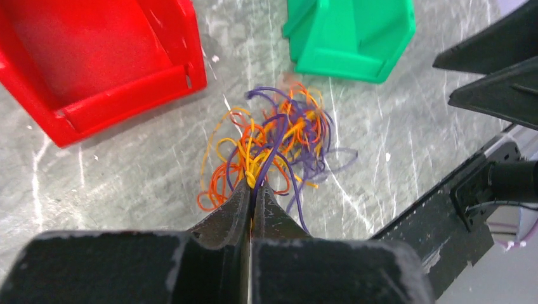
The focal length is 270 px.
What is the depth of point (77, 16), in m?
0.228
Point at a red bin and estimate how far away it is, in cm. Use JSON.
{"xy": [101, 58], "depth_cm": 23.1}
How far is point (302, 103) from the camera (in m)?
0.310
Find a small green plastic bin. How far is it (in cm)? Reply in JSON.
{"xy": [350, 35], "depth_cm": 35.3}
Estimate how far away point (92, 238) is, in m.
0.034
